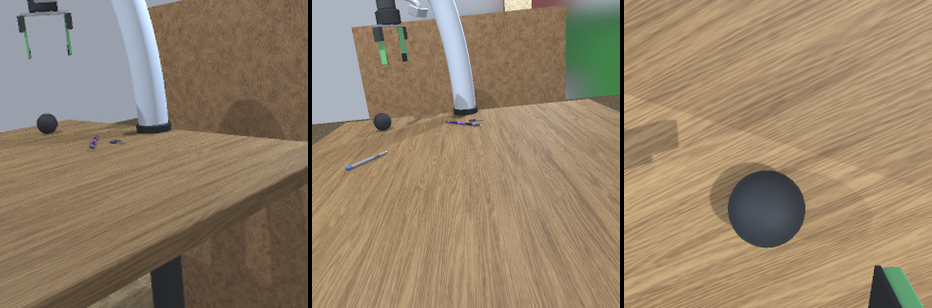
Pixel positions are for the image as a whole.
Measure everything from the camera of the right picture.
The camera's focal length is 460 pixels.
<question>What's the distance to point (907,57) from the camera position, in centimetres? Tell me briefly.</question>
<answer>Point (907,57) is at a depth of 33.7cm.</answer>
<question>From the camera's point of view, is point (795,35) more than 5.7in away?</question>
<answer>Yes.</answer>
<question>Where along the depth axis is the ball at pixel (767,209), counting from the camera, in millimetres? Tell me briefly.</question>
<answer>In this image, the depth of the ball at pixel (767,209) is roughly 310mm.</answer>
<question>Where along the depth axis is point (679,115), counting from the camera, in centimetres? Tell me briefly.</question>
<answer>The depth of point (679,115) is 33.3cm.</answer>
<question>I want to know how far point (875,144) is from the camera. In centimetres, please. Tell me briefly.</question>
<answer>Point (875,144) sits 35.9cm from the camera.</answer>
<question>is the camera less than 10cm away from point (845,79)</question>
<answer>No.</answer>
